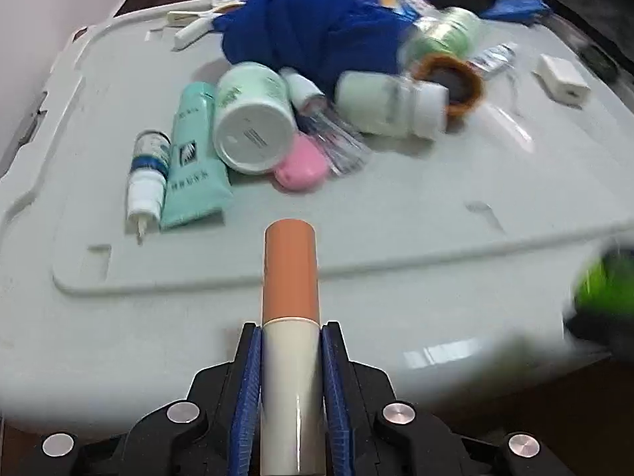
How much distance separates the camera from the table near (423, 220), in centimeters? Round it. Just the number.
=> 22
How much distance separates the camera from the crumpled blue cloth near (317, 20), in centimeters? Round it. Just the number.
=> 24
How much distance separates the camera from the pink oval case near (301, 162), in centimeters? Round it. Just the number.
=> 24
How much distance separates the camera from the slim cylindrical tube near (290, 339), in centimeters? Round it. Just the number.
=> 11
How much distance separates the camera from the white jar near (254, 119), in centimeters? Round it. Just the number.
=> 21
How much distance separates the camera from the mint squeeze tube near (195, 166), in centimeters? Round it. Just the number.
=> 23
